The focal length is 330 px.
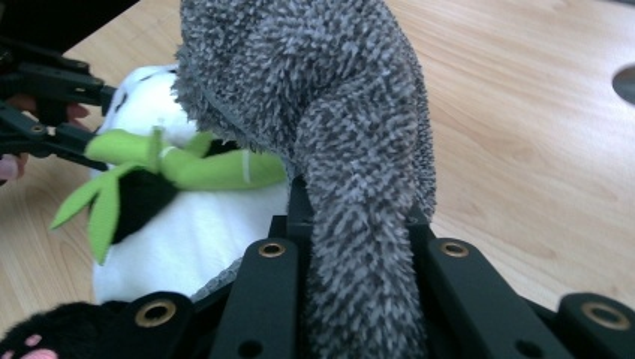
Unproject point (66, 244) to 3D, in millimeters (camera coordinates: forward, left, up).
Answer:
(270, 209, -55)

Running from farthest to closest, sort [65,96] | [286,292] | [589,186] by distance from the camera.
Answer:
[65,96], [589,186], [286,292]

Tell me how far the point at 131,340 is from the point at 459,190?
0.221 m

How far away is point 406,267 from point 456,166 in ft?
0.621

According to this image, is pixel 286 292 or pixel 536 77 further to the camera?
pixel 536 77

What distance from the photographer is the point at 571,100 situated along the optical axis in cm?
24.8

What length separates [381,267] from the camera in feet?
0.221

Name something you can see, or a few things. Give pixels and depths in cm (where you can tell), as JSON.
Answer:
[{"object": "fuzzy grey cloth", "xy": [330, 127], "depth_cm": 7.9}, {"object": "green bamboo sprig", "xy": [187, 168]}]

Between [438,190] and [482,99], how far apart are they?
9.4cm

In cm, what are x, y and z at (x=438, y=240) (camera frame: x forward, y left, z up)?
(7.8, -2.9, -1.5)

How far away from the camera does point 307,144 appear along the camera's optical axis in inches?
3.21

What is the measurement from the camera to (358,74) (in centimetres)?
8.1

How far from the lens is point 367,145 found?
7.7 cm

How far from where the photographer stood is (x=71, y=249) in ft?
0.877

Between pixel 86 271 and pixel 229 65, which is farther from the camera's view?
pixel 86 271

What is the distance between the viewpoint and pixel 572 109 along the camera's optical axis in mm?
244

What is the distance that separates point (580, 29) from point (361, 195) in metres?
0.331

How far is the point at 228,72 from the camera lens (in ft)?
0.287
